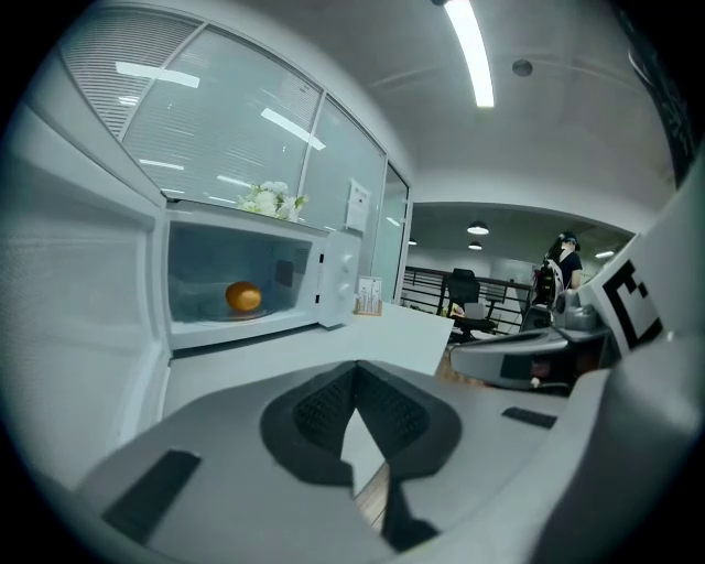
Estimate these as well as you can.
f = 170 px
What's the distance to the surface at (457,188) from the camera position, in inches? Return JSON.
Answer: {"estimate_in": 85}
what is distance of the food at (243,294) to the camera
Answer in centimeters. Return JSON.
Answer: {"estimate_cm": 31}
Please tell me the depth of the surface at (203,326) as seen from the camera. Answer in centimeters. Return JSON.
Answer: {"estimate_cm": 23}
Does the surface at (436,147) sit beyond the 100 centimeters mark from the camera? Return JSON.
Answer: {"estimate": true}
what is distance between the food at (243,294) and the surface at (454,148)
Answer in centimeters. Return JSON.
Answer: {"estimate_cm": 345}
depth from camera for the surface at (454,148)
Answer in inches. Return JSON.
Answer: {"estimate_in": 82}
